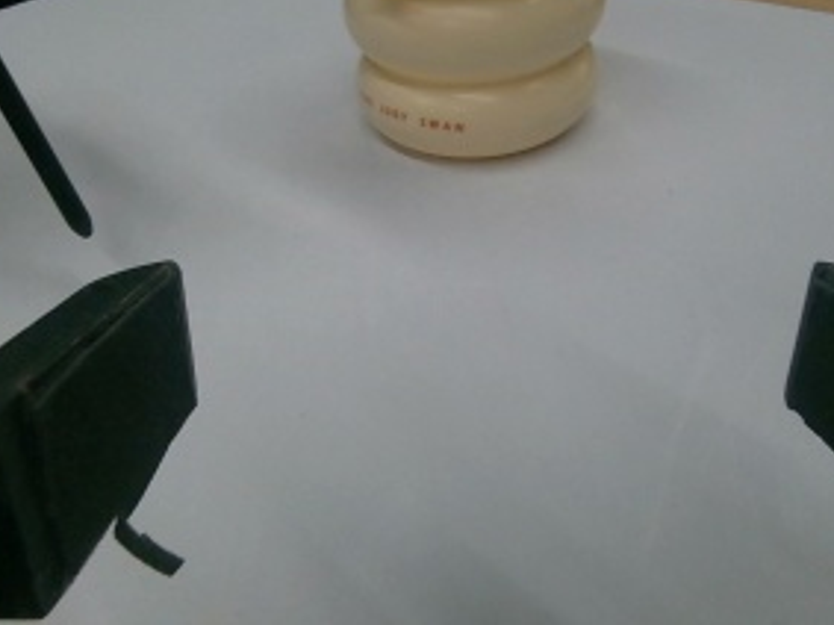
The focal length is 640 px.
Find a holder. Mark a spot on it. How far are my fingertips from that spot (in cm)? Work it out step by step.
Where the fingertips would meet: pixel (488, 308), depth ≈ 11.2 cm
Holder: pixel (475, 36), depth ≈ 21.7 cm
Forward = object depth − fingertip depth = 21.7 − 11.2 = 10.5 cm
Right of the fingertips ≈ 0.4 cm
Down from the fingertips ≈ -8.6 cm
Distance = √(forward² + right² + down²) = √(10.5² + 0.4² + (-8.6)²) = 13.6 cm
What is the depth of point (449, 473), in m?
0.16
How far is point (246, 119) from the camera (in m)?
0.30
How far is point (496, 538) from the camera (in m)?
0.14
